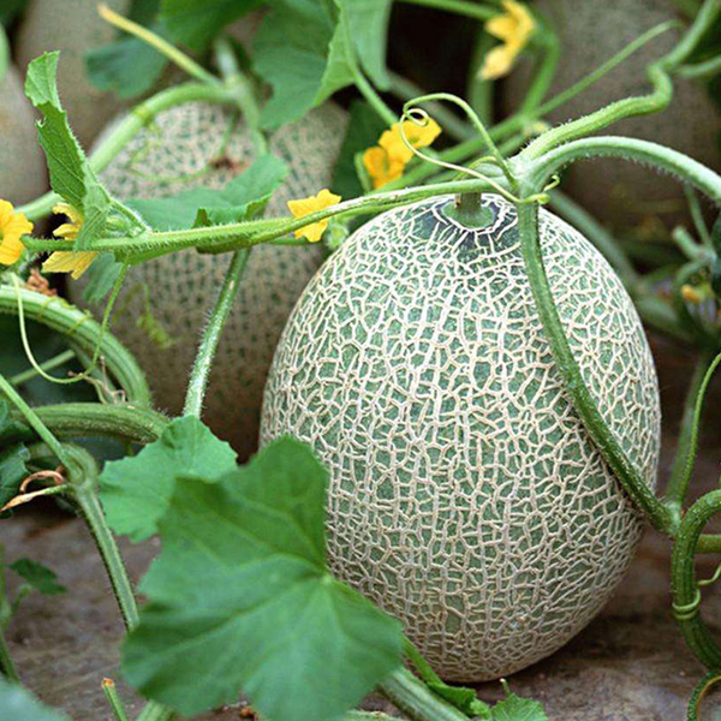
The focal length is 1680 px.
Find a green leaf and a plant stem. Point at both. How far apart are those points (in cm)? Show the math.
Green leaf: pixel (66, 150), depth ≈ 59.0 cm
Plant stem: pixel (577, 376), depth ≈ 62.0 cm
Difference across the image ≈ 20.0 cm
Depth difference = 62.0 - 59.0 = 3.0 cm
Straight-line distance = sqrt(difference across the image^2 + depth difference^2) = sqrt(20.0^2 + 3.0^2) = 20.2 cm
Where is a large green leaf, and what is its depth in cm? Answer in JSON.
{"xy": [215, 201], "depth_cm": 71.0}
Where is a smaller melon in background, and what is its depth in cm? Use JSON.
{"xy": [204, 274], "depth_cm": 79.0}
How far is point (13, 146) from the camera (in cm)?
85.5
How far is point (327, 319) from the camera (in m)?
0.652
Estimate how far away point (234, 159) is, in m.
0.813
